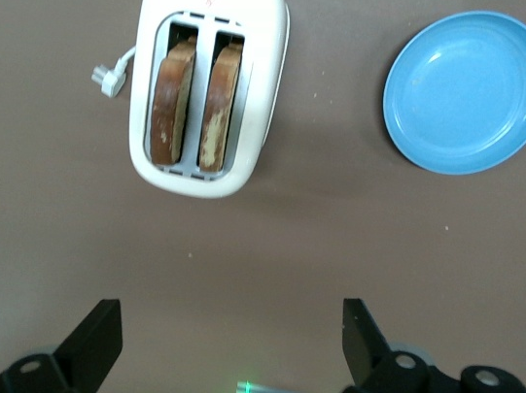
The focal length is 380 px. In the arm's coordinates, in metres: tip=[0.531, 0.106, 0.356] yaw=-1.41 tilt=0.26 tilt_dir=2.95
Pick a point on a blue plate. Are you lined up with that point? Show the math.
Blue plate: at (469, 86)
Going straight down, the gripper lands at: (273, 122)
Error right in the image ≈ 0.245 m
Error up in the image ≈ 0.046 m
Image right, in the arm's axes = (cos(yaw), sin(yaw)) = (cos(-1.41), sin(-1.41)) = (0.160, -0.987)
Image up, in the arm's axes = (-sin(yaw), cos(yaw)) = (0.987, 0.160)
Move = error right · image right + error up · image up = 0.245 · (0.160, -0.987) + 0.046 · (0.987, 0.160) = (0.085, -0.234) m
Goal = tip + move = (0.531, 0.106) + (0.085, -0.234) = (0.616, -0.128) m
Length of the move = √(0.085² + (-0.234)²) = 0.249 m
Lined up (within 0.02 m)? 0.249 ≥ 0.02, so no
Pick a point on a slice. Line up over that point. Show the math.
Slice: at (220, 96)
Going straight down, the gripper lands at: (273, 122)
Error right in the image ≈ -0.031 m
Error up in the image ≈ 0.068 m
Image right, in the arm's axes = (cos(yaw), sin(yaw)) = (cos(-1.41), sin(-1.41)) = (0.160, -0.987)
Image up, in the arm's axes = (-sin(yaw), cos(yaw)) = (0.987, 0.160)
Move = error right · image right + error up · image up = -0.031 · (0.160, -0.987) + 0.068 · (0.987, 0.160) = (0.062, 0.041) m
Goal = tip + move = (0.531, 0.106) + (0.062, 0.041) = (0.593, 0.147) m
Length of the move = √(0.062² + 0.041²) = 0.074 m
Lined up already (within 0.02 m)? 0.074 ≥ 0.02, so no
